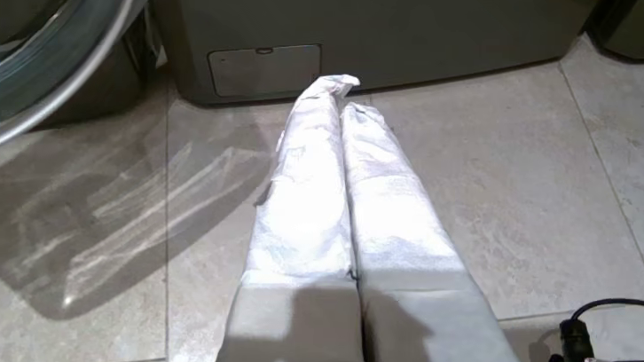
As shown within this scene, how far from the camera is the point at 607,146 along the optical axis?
36.87 inches

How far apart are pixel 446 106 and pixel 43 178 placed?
0.647 meters

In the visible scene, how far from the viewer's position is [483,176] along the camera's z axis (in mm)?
903

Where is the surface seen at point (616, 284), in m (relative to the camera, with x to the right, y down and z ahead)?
(0.404, 0.141, 0.834)

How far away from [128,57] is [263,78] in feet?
0.662

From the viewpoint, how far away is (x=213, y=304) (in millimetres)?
792

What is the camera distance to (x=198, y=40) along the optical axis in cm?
76.6

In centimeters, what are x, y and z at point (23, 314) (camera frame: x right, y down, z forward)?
(-40.8, 18.2, 77.6)

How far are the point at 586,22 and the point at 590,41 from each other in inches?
1.39

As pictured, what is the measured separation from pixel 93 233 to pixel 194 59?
0.961 ft

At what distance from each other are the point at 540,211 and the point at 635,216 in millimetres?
138

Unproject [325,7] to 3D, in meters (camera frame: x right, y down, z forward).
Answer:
(0.004, -0.229, 0.753)

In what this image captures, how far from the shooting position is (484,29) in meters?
0.863

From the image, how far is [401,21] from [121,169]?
0.472 metres

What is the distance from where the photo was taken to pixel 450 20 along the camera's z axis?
32.63 inches

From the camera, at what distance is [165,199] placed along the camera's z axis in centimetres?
85.7

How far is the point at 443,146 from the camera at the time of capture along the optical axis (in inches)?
36.33

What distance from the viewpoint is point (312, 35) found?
2.610 feet
